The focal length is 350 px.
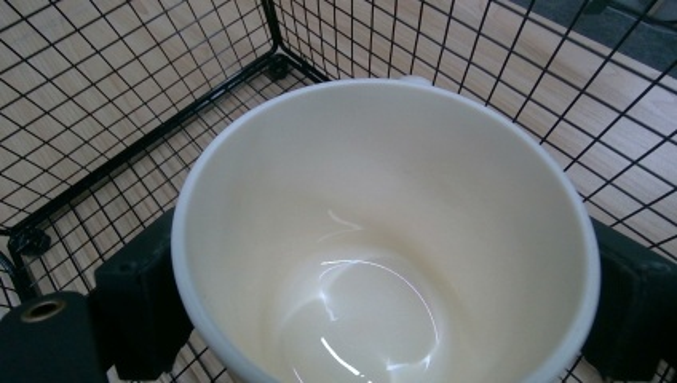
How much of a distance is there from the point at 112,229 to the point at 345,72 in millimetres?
170

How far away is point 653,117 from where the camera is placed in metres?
0.200

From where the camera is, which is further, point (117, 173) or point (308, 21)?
point (308, 21)

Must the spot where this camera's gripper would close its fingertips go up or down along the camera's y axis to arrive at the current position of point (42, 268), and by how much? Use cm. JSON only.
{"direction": "down", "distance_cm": 3.6}

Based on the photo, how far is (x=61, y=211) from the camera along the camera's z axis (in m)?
0.202

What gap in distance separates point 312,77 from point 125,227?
14.6 centimetres

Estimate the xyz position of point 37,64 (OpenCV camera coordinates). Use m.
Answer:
(-0.229, -0.096, 0.263)

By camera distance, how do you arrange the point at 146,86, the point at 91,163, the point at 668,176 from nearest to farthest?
the point at 668,176
the point at 91,163
the point at 146,86

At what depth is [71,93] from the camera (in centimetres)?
24.8

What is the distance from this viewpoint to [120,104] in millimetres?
237

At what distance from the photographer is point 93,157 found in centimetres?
21.8

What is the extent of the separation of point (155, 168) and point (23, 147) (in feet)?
0.331

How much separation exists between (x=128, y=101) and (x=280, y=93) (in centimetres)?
10.7

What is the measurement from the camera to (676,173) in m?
0.185

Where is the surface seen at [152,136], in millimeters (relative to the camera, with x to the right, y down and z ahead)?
(-116, -34, 216)

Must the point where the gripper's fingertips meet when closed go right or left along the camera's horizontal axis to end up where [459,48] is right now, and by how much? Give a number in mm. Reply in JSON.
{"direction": "right", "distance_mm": 74}

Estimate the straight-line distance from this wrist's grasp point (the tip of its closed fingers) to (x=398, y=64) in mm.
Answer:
156

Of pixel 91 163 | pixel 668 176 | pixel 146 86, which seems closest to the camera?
pixel 668 176

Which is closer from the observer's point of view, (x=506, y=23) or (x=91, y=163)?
(x=91, y=163)

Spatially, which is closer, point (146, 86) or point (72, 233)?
point (72, 233)

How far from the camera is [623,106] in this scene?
0.671 ft

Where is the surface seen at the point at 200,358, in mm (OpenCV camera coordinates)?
(-64, 78, 161)

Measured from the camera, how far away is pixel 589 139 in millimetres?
197

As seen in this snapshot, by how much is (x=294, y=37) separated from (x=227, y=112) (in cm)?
7.5

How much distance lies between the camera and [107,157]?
21.8cm

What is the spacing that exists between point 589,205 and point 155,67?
11.44 inches

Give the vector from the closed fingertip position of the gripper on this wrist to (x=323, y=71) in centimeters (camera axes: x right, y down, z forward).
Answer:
(-1.9, -8.8, 12.1)
